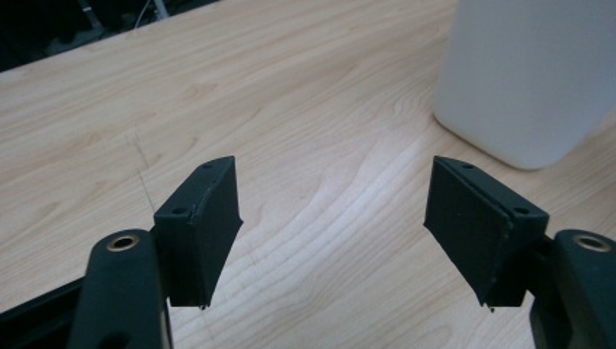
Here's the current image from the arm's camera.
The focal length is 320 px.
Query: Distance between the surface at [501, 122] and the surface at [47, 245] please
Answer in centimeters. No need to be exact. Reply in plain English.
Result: ~33 cm
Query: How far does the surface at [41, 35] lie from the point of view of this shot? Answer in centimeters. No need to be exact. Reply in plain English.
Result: Estimated at 164 cm.
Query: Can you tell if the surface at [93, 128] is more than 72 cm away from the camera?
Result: no
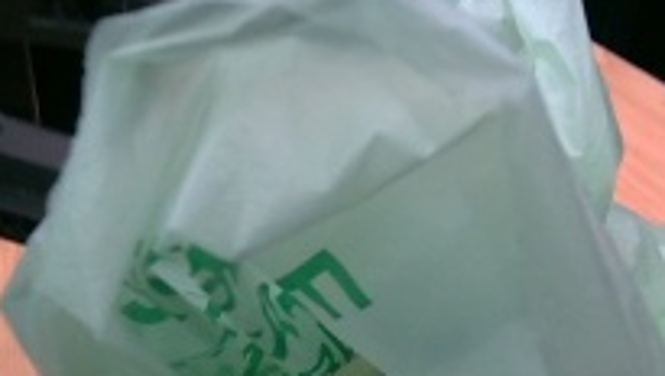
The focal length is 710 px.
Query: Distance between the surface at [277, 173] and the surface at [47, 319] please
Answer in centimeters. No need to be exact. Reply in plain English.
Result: ~3 cm
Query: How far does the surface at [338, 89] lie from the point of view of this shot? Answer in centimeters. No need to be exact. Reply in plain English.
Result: Estimated at 7 cm.
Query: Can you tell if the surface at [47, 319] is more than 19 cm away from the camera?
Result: no
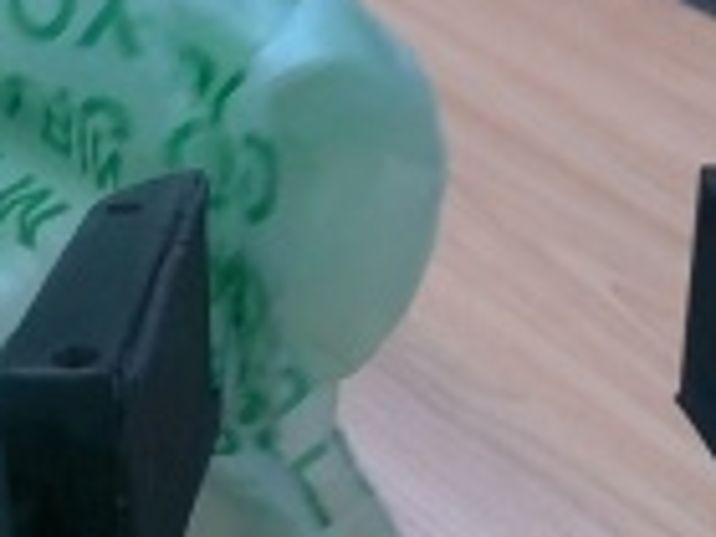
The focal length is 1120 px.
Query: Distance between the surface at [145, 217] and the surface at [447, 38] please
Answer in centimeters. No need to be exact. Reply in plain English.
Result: ~38 cm
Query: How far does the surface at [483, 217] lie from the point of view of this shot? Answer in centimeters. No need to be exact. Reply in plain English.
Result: Estimated at 38 cm.
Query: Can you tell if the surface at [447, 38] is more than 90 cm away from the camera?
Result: no
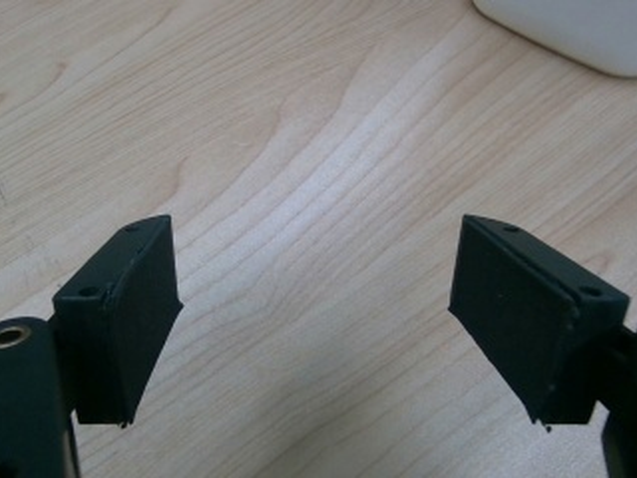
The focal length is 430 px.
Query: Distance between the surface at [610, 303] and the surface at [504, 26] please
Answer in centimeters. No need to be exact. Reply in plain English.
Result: ~19 cm
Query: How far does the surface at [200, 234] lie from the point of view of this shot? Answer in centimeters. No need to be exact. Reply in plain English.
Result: Estimated at 16 cm.
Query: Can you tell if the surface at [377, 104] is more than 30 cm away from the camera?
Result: no
